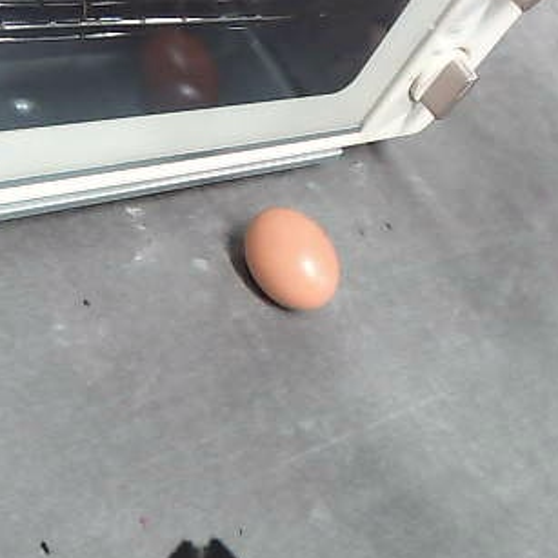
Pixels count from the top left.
the egg at (x=291, y=259) how wide
Tell me briefly. Answer: Around 6 centimetres across.
Depth estimate for the egg at (x=291, y=259), please. Tell me briefly. Answer: About 43 centimetres from the camera.
